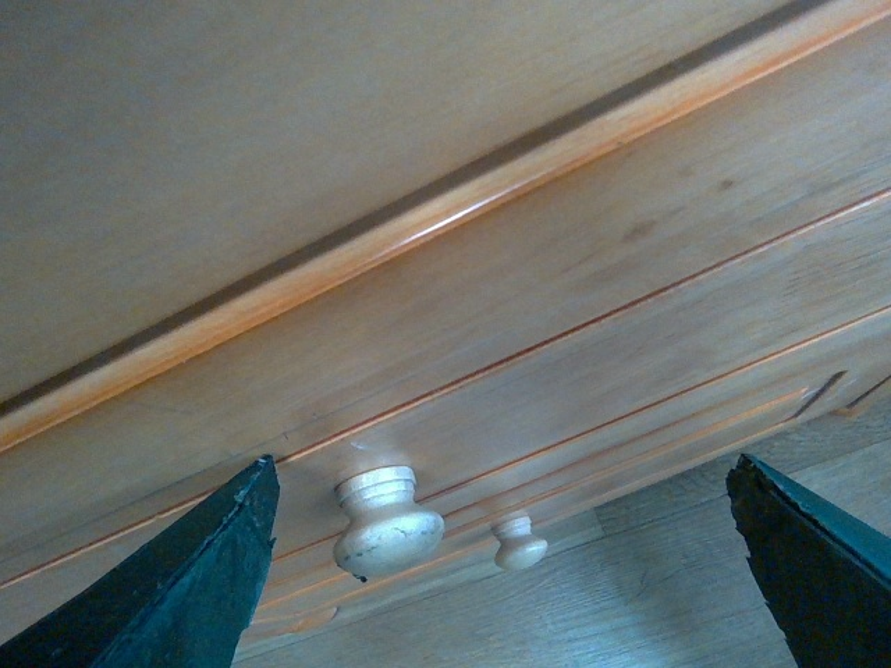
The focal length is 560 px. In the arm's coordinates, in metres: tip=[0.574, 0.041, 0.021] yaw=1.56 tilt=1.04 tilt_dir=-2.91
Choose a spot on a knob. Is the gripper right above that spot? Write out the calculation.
Knob: pixel (384, 518)
Where the gripper would land: (641, 580)
Offset right in the picture ≈ -0.025 m
Offset up in the picture ≈ -0.007 m, ignoring height (the point only appears above the landing spot because of the viewpoint)
Picture right, in the arm's axes = (cos(yaw), sin(yaw)) = (cos(1.56), sin(1.56)) = (0.011, 1.000)
Picture up, in the arm's axes = (-sin(yaw), cos(yaw)) = (-1.000, 0.011)
Move = offset right * picture right + offset up * picture up = -0.025 * (0.011, 1.000) + (-0.007) * (-1.000, 0.011) = (0.007, -0.025) m
New position = tip + move = (0.574, 0.041) + (0.007, -0.025) = (0.581, 0.016) m
Length of the move = sqrt(0.007^2 + (-0.025)^2) = 0.026 m
Lined up (within 0.02 m)? 0.026 >= 0.02, so no
